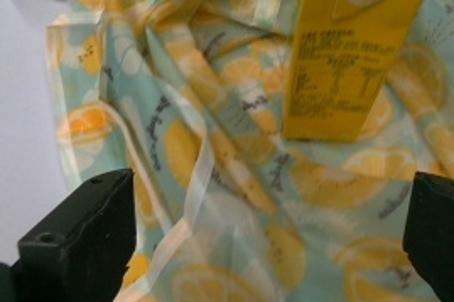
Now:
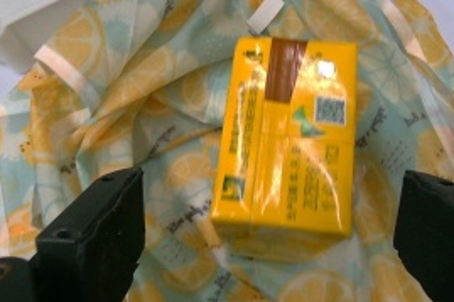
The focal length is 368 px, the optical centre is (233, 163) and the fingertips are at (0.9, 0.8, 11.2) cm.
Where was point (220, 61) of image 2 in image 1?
out of view
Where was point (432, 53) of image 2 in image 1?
out of view
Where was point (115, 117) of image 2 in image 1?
[177, 4]
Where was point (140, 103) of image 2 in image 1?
[198, 0]
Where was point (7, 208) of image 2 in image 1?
[68, 105]
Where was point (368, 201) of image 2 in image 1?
[415, 84]
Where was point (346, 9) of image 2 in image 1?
out of view
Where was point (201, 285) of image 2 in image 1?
[262, 161]
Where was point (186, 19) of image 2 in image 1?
out of view
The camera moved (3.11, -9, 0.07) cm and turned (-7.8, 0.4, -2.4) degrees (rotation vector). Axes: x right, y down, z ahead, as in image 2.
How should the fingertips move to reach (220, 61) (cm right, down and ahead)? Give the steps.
Match in image 1: out of view, so can't triangulate
Estimated depth ≈ 20.9 cm
Right of the camera = (x - centre x) × depth / focal length = (220 - 233) × 20.9 / 368 = -0.7 cm
Down from the camera = (y - centre y) × depth / focal length = (61 - 163) × 20.9 / 368 = -5.8 cm
From the fingertips = (right, down, depth) - fingertips = (-0.7, -5.8, 20.9) - (0.9, 0.8, 11.2) = (-1.6, -6.6, 9.7) cm
Between the fingers? no
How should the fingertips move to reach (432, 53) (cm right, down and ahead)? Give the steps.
Match in image 1: out of view, so can't triangulate
Estimated depth ≈ 20.7 cm
Right of the camera ≈ 11.4 cm
Down from the camera ≈ -6.3 cm
From the fingertips = (right, down, depth) - fingertips = (11.4, -6.3, 20.7) - (0.9, 0.8, 11.2) = (10.5, -7.1, 9.5) cm
Between the fingers? no
